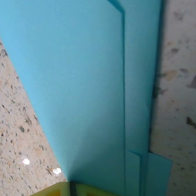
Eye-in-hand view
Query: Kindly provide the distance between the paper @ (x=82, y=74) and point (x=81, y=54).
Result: 0.6 cm
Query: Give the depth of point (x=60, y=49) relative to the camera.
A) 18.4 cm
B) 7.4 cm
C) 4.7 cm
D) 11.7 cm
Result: B
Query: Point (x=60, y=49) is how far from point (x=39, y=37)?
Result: 1.1 cm
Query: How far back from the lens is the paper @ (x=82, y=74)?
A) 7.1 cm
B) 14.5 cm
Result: A
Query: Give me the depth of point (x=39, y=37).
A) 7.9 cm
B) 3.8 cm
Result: A
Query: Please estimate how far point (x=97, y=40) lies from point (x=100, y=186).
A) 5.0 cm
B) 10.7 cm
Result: A
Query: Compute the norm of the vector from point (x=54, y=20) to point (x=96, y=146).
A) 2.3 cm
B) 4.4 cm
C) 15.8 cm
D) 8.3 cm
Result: B
